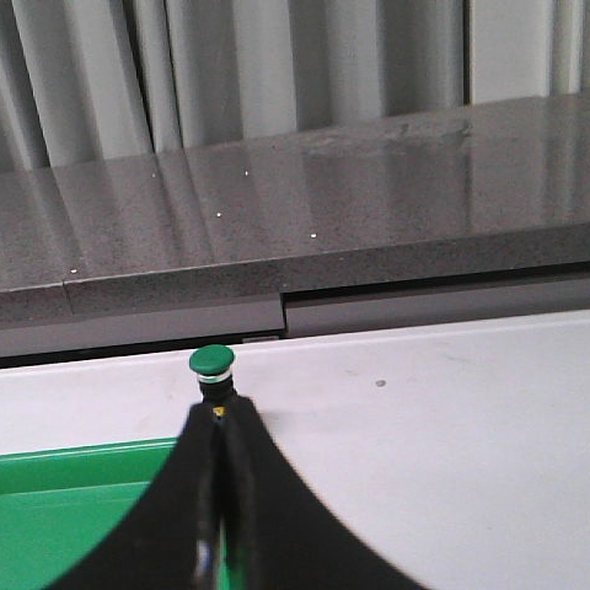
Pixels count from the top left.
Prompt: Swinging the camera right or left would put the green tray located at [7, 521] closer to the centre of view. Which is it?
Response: left

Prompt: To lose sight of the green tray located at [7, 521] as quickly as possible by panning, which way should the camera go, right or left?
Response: right

